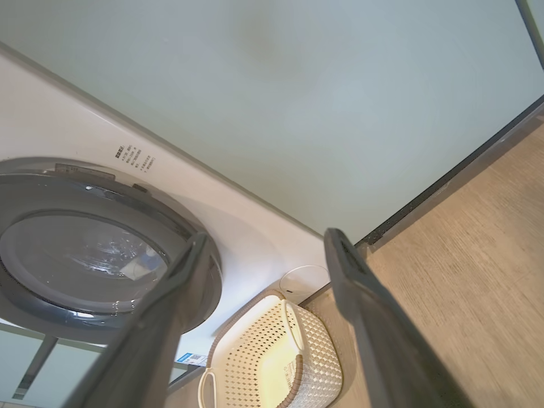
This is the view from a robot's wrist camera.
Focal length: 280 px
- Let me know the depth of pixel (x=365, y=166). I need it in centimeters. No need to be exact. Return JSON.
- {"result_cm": 44}
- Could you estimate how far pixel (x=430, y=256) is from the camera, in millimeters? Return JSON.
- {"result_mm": 522}
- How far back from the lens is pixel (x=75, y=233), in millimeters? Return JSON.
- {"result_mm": 483}
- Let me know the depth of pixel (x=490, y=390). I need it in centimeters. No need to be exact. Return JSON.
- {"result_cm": 37}
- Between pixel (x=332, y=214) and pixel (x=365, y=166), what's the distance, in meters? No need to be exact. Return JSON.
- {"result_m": 0.10}
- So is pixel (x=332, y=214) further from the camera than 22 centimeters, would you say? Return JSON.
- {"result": true}
